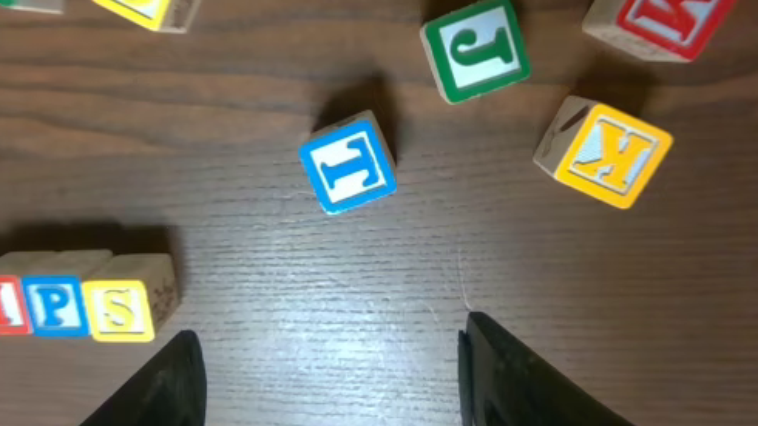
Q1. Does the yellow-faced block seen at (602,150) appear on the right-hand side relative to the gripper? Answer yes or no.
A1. yes

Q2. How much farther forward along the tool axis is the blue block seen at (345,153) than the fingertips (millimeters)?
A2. 105 millimeters

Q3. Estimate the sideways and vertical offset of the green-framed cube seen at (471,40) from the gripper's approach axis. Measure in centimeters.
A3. 5.3 centimeters right, 4.3 centimeters up

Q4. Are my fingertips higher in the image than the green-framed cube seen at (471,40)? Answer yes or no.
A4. no

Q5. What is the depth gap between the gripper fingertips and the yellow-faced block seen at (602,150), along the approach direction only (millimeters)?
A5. 94 millimeters

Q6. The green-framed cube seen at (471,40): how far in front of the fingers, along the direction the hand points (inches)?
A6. 4.2 inches

